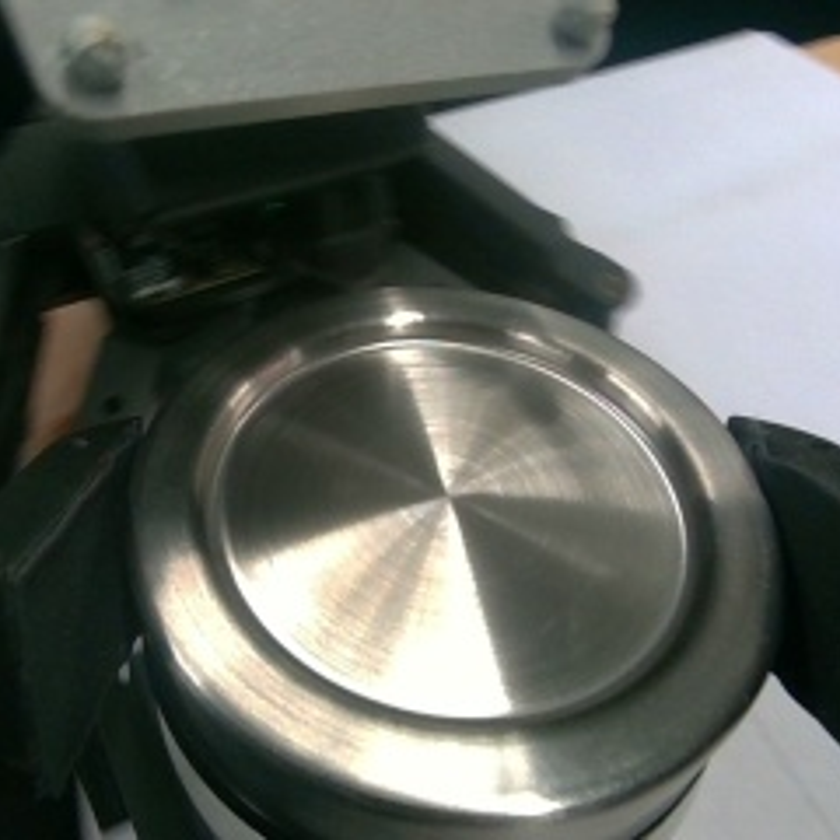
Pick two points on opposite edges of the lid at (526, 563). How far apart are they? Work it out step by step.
True size: about 6.2 cm
Endpoints: (141, 563), (771, 563)
Size in the image = 771 - 141 = 630 px
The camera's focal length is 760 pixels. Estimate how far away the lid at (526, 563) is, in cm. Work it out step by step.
Depth = focal length * true size / size in the image = 760 * 6.2 / 630 = 7.5 cm
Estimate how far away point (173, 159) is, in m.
0.096
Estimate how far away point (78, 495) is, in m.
0.074
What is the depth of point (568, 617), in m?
0.071
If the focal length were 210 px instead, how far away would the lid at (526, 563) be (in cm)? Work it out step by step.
Depth = focal length * true size / size in the image = 210 * 6.2 / 630 = 2.1 cm
